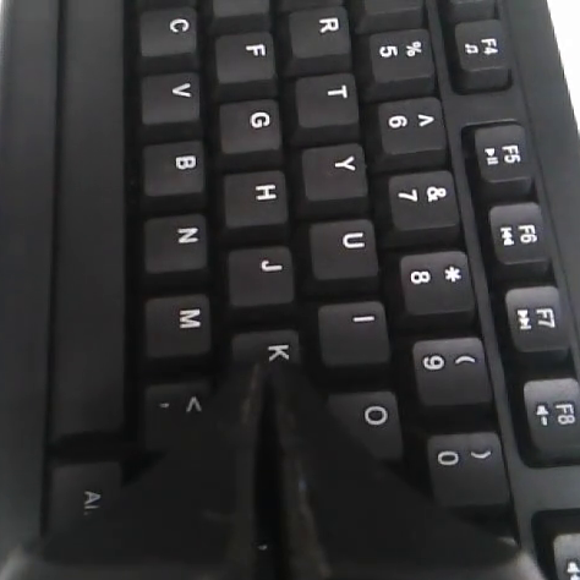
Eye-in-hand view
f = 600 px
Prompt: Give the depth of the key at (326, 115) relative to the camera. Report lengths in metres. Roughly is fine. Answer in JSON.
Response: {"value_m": 0.14}

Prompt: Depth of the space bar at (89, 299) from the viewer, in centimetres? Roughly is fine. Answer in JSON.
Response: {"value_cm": 14}

